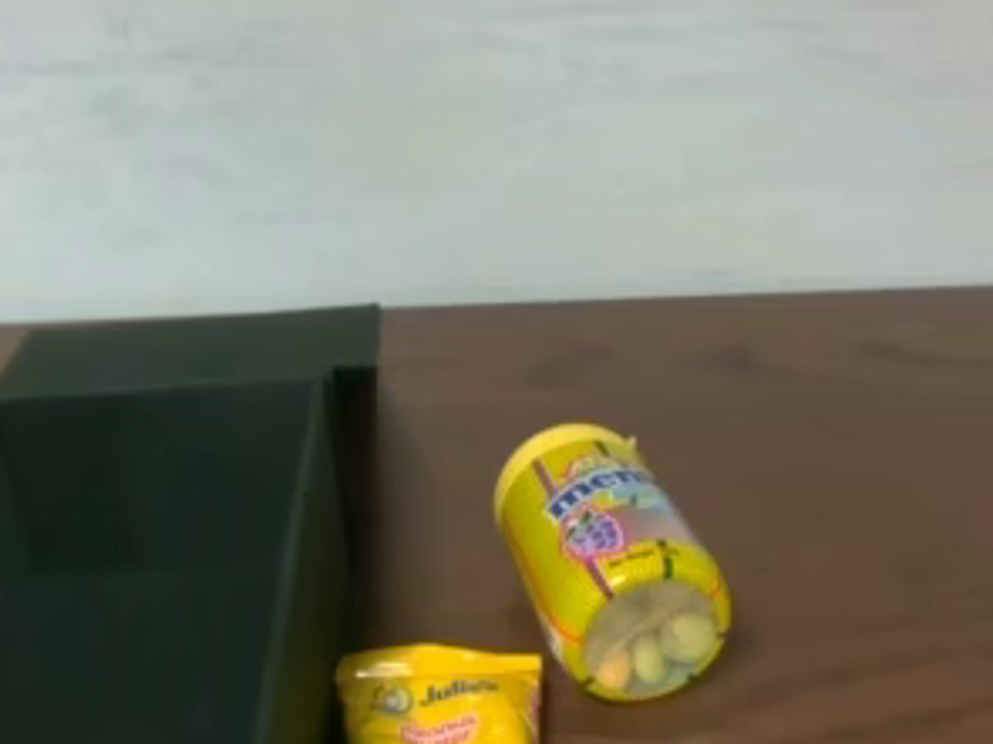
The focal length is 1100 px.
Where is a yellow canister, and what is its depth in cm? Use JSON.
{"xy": [621, 573], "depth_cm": 31.3}
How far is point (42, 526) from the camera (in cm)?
39.1
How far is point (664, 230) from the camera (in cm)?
59.4
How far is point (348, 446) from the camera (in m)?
0.489
